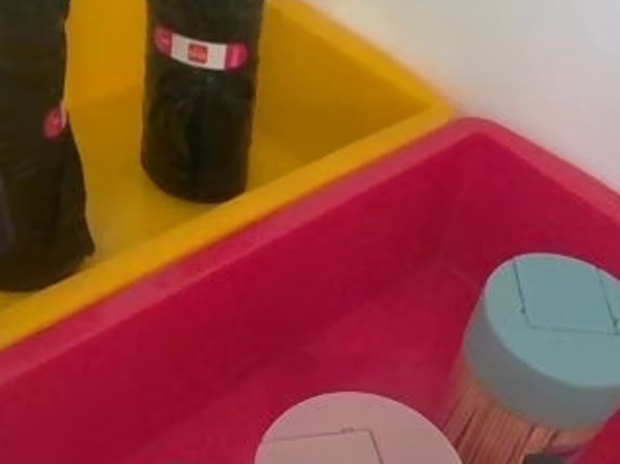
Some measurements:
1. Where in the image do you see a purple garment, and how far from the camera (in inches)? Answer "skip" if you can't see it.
skip
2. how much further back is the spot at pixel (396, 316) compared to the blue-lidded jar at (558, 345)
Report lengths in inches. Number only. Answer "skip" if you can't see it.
4
